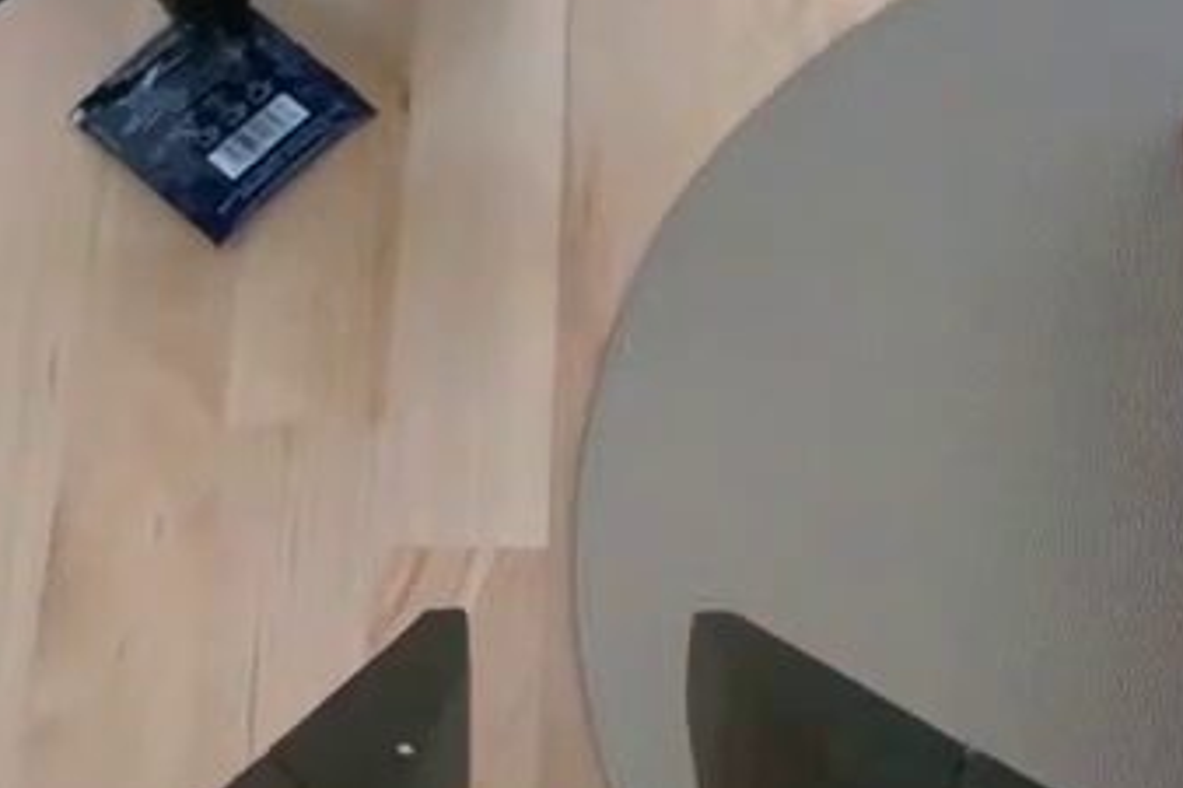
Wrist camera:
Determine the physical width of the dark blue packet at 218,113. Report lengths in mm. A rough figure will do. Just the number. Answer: 61
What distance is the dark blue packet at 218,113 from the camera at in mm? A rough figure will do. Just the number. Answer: 341
